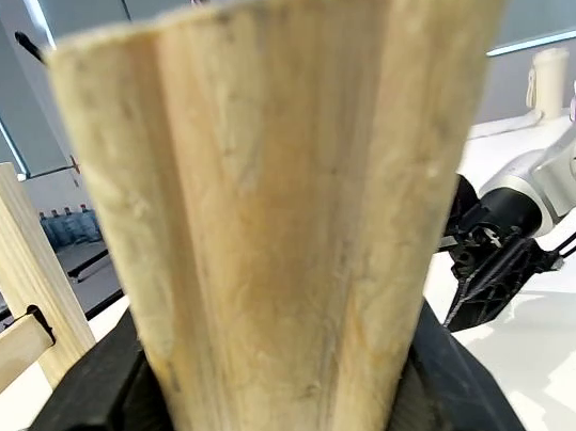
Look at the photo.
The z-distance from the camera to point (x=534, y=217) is 10.5 inches.
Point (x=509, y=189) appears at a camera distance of 10.9 inches.
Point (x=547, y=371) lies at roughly 9.1 inches from the camera.
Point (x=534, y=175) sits 10.7 inches from the camera.
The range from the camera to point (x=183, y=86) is 1.9 inches.
